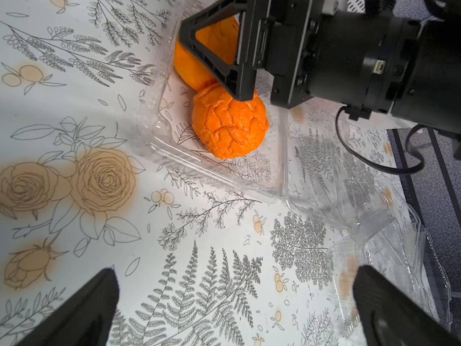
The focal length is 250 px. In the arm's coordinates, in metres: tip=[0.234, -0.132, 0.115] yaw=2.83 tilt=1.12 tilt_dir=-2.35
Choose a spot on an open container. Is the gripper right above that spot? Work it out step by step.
Open container: at (205, 166)
Spot straight below the gripper: (130, 274)
Error right in the picture ≈ 0.055 m
Error up in the picture ≈ 0.082 m
Picture right, in the arm's axes = (cos(yaw), sin(yaw)) = (cos(2.83), sin(2.83)) = (-0.952, 0.307)
Picture up, in the arm's axes = (-sin(yaw), cos(yaw)) = (-0.307, -0.952)
Move = error right × picture right + error up × picture up = 0.055 × (-0.952, 0.307) + 0.082 × (-0.307, -0.952) = (-0.078, -0.061) m
New position = tip + move = (0.234, -0.132) + (-0.078, -0.061) = (0.156, -0.193) m
Length of the move = √((-0.078)² + (-0.061)²) = 0.099 m
Lined up (within 0.02 m)? 0.099 ≥ 0.02, so no
